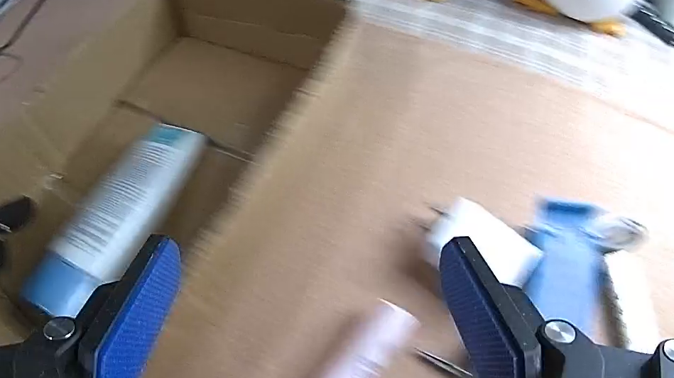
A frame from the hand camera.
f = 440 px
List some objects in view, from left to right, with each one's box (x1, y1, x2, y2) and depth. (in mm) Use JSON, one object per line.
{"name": "white tube", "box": [21, 124, 205, 317], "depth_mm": 211}
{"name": "white power adapter", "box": [425, 197, 543, 287], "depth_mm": 190}

